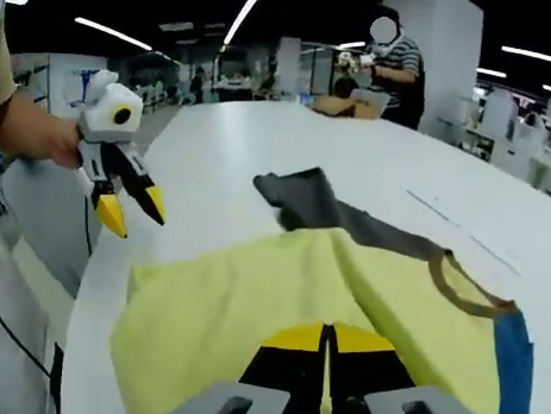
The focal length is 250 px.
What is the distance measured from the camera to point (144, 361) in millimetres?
164

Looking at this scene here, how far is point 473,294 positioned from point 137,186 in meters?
0.410

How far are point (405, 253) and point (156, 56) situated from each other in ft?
19.999

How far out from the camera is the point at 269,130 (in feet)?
2.818

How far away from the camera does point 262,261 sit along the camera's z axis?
27.7 cm

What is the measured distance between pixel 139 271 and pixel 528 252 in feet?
1.883

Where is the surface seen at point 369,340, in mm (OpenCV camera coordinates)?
(33, 51, 80)

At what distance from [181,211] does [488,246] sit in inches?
19.13

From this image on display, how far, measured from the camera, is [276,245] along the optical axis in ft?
0.983

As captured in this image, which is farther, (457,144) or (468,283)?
(457,144)

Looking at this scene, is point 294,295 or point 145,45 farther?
point 145,45

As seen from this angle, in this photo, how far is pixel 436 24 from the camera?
5.810 ft

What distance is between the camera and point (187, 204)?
39.8cm

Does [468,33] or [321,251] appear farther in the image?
[468,33]

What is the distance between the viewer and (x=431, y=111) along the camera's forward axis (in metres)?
2.153

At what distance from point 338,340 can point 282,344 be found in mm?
21

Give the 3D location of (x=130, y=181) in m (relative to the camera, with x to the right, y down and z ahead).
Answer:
(-0.183, -0.030, 0.277)

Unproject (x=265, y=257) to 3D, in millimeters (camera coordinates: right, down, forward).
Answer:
(-12, 57, 282)

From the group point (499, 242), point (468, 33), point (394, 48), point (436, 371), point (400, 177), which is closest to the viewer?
point (436, 371)

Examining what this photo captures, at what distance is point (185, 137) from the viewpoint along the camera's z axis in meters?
0.775

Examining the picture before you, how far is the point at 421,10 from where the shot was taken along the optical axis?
1841 millimetres

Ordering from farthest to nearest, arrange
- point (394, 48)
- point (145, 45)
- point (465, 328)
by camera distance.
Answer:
point (145, 45) → point (394, 48) → point (465, 328)

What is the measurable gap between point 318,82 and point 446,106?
134.90 inches
